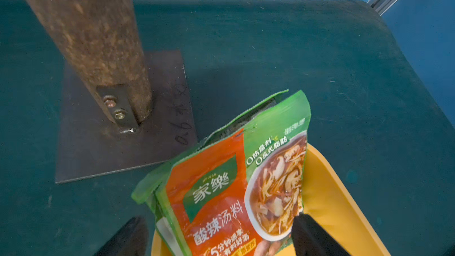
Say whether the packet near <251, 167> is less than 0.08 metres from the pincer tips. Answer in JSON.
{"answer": true}
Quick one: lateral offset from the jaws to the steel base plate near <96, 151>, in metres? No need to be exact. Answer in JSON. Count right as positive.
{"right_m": -0.13}
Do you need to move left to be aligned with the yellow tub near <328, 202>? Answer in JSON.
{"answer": false}
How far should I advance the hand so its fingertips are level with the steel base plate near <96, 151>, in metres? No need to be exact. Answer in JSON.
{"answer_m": 0.11}
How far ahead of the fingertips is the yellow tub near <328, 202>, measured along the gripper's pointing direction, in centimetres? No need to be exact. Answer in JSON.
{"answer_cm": 7}
